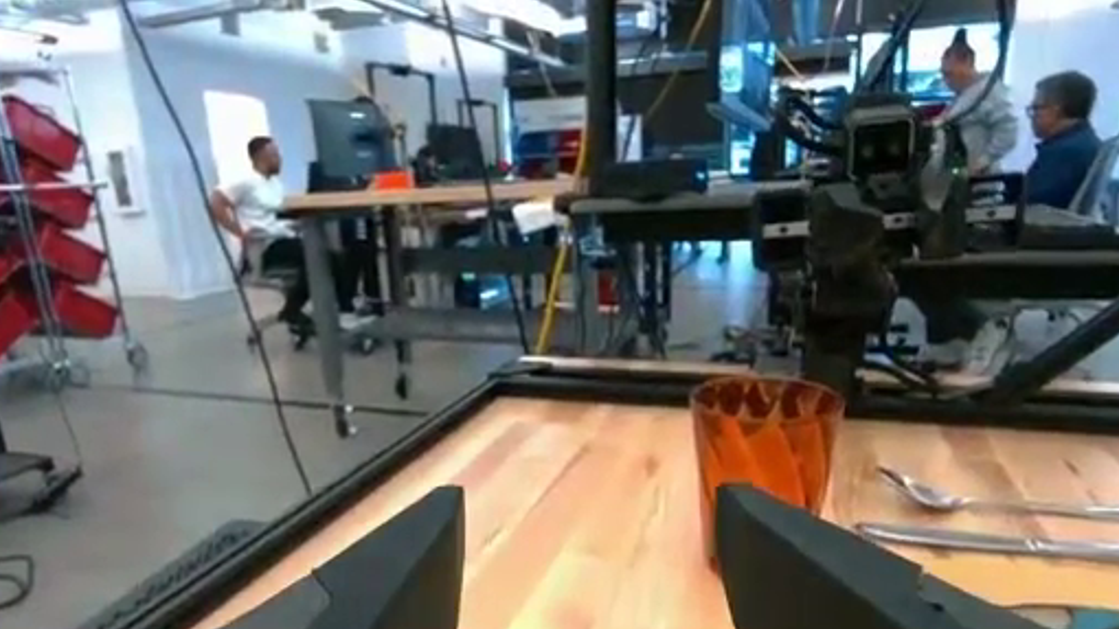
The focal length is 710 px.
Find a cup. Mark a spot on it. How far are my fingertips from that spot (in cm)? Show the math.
Where the fingertips would meet: pixel (596, 522), depth ≈ 11.0 cm
Cup: pixel (766, 421), depth ≈ 40.6 cm
Forward = object depth - fingertip depth = 40.6 - 11.0 = 29.6 cm
Right of the fingertips ≈ 12.5 cm
Down from the fingertips ≈ -0.5 cm
Straight-line distance = √(forward² + right² + down²) = √(29.6² + 12.5² + (-0.5)²) = 32.1 cm
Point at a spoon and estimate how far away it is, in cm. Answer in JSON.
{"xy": [927, 496], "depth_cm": 53.0}
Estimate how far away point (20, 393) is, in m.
3.85
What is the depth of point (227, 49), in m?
5.43
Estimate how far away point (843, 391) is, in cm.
70.2
